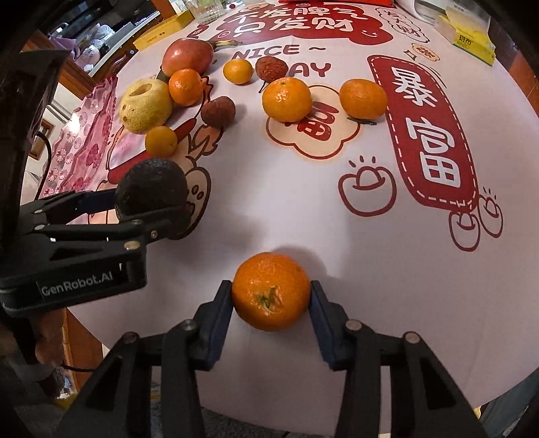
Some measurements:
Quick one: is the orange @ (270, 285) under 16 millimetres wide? no
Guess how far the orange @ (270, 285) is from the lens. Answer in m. around 0.094 metres
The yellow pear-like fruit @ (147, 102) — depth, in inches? around 5.9 inches
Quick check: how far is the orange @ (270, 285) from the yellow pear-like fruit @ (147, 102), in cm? around 20.7 centimetres
